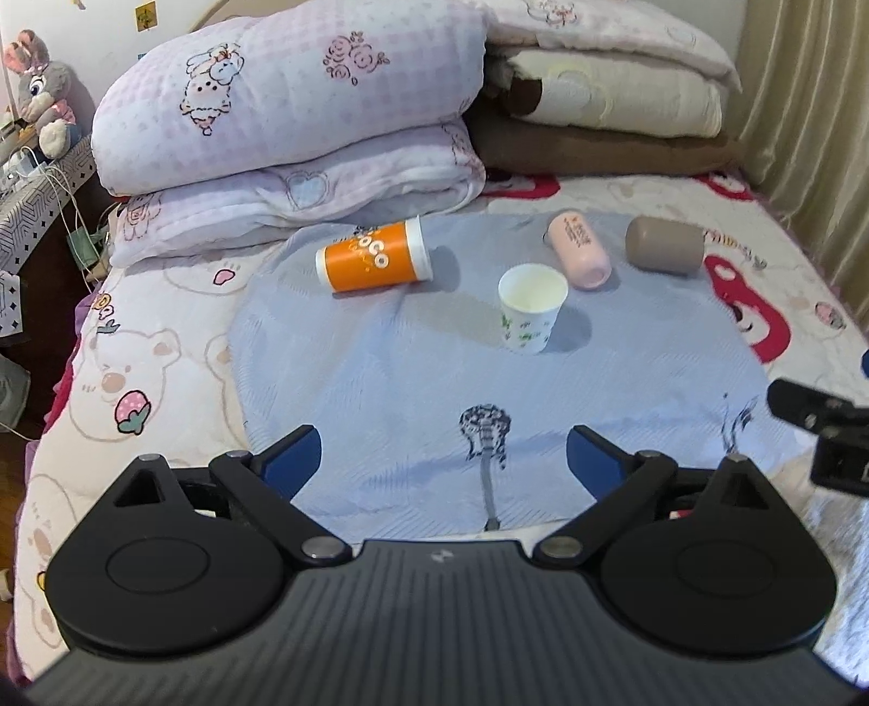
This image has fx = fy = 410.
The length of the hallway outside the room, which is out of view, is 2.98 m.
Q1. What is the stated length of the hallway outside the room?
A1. 2.98 m

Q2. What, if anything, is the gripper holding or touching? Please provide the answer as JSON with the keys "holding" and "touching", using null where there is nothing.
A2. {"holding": null, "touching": null}

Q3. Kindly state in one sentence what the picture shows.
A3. The picture shows a black robotic device in front of a bed on which cups and other cylindrical objects are set out on a pale blue cloth.

Q4. what depth is the orange paper cup at (373, 262) at
Measure in centimetres. Round it. Don't use digits.
A4. Forty-six centimetres.

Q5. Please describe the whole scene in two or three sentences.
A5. A bed with a patterned cover has a pale blue cloth spread across it, on which rest an orange cup lying on its side, an upright white paper cup, a pink cylindrical object and a brownish-grey cylindrical object. Folded quilts and bedding are stacked at the far end, with a curtain to the right and a plush toy on a cluttered surface to the left. Black mechanical parts with blue-tipped jaws occupy the foreground.

